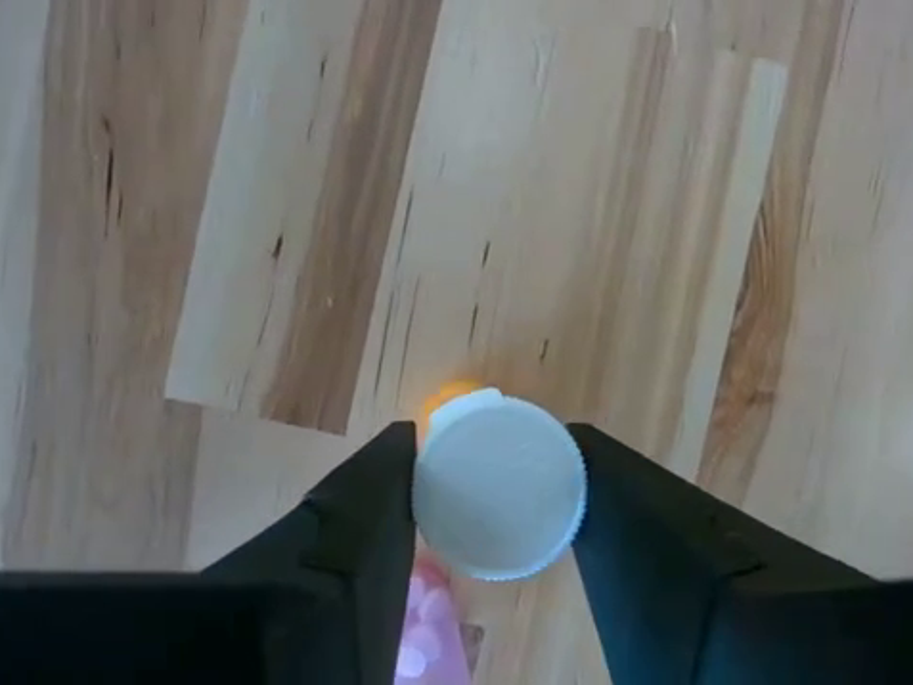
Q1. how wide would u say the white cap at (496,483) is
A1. The white cap at (496,483) measures 2.5 centimeters across.

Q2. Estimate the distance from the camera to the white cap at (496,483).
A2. The distance between the lens and the white cap at (496,483) is 8.9 centimeters.

